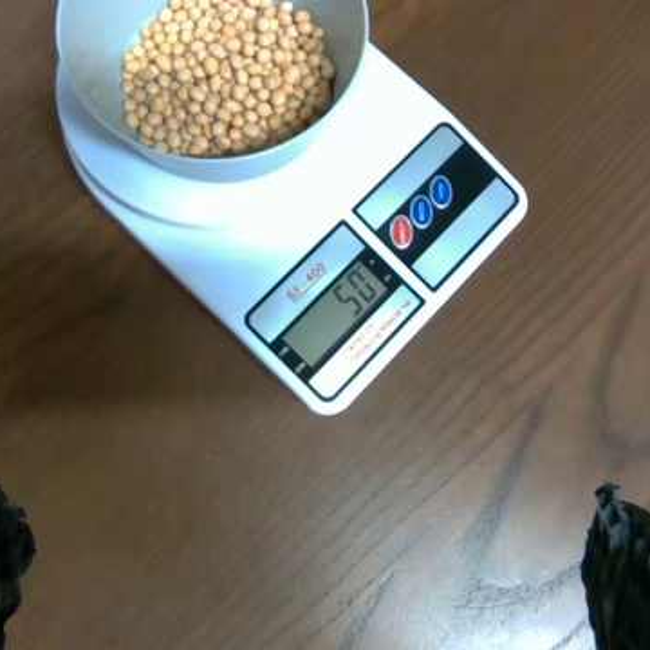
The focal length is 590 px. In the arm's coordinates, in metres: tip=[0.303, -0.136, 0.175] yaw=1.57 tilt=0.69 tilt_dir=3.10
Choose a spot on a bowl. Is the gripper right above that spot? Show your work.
Bowl: pixel (226, 82)
Going straight down, the gripper lands at: (293, 486)
Error right in the image ≈ -0.033 m
Error up in the image ≈ 0.170 m
Image right, in the arm's axes = (cos(yaw), sin(yaw)) = (cos(1.57), sin(1.57)) = (0.001, 1.000)
Image up, in the arm's axes = (-sin(yaw), cos(yaw)) = (-1.000, 0.001)
Move = error right × image right + error up × image up = -0.033 × (0.001, 1.000) + 0.170 × (-1.000, 0.001) = (-0.170, -0.033) m
Target = tip + move = (0.303, -0.136) + (-0.170, -0.033) = (0.133, -0.169) m
Distance to move = √((-0.170)² + (-0.033)²) = 0.173 m
Lined up (within 0.02 m)? 0.173 ≥ 0.02, so no
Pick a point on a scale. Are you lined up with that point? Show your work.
Scale: pixel (255, 237)
Going straight down, the gripper lands at: (293, 486)
Error right in the image ≈ -0.020 m
Error up in the image ≈ 0.111 m
Image right, in the arm's axes = (cos(yaw), sin(yaw)) = (cos(1.57), sin(1.57)) = (0.001, 1.000)
Image up, in the arm's axes = (-sin(yaw), cos(yaw)) = (-1.000, 0.001)
Move = error right × image right + error up × image up = -0.020 × (0.001, 1.000) + 0.111 × (-1.000, 0.001) = (-0.111, -0.020) m
Target = tip + move = (0.303, -0.136) + (-0.111, -0.020) = (0.192, -0.156) m
Distance to move = √((-0.111)² + (-0.020)²) = 0.113 m
Lined up (within 0.02 m)? 0.113 ≥ 0.02, so no
